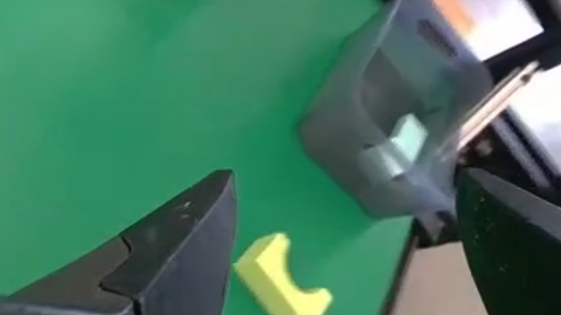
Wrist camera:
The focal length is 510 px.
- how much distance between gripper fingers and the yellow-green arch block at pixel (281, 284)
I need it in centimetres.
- 24.5 centimetres.
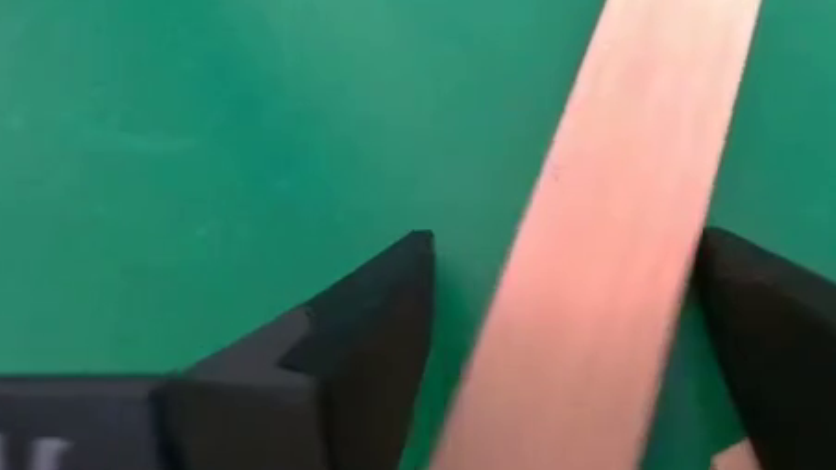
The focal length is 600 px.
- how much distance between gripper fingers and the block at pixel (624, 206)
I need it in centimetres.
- 2.6 centimetres.
